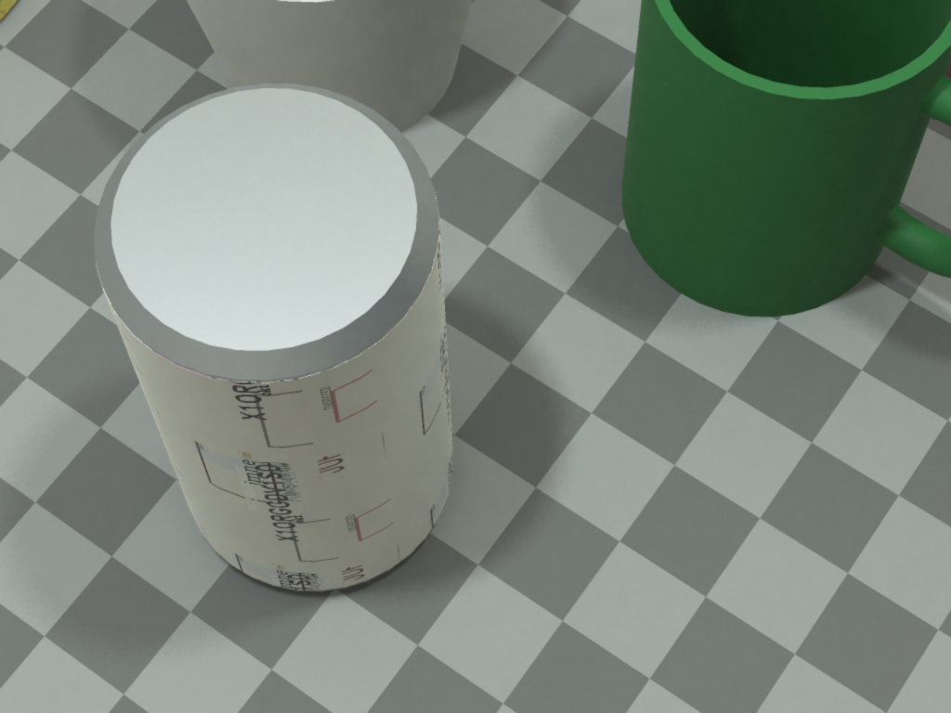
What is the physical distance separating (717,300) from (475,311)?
6.2 centimetres

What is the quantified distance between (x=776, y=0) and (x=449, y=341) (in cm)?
12.0

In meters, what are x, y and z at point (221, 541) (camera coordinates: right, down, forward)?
(-0.059, 0.043, 0.433)

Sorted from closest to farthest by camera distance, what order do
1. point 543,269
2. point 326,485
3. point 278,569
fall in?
point 326,485 → point 278,569 → point 543,269

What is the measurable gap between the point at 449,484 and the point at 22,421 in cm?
11.0

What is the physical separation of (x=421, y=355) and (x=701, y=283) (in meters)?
0.125

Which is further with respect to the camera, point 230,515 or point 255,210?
point 230,515

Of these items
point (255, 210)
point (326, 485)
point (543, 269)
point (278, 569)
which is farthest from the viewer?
point (543, 269)

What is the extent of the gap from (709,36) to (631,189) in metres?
0.046

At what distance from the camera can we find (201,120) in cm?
36.3

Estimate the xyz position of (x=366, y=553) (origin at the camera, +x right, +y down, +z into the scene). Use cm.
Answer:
(-2.5, 4.5, 42.9)

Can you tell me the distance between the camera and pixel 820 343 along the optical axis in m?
0.476

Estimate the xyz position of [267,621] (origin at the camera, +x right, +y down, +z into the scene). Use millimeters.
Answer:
(-49, 63, 444)

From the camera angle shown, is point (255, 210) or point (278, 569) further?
point (278, 569)

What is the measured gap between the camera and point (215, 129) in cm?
36.2

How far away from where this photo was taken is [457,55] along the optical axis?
1.646 ft

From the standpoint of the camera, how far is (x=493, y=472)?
461 millimetres

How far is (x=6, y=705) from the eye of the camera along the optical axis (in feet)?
1.430

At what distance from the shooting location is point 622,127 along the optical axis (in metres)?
0.506

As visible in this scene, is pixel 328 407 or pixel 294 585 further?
pixel 294 585

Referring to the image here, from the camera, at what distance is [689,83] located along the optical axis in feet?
1.338

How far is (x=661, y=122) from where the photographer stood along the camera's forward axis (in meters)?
0.431

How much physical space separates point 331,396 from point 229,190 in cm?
4.4
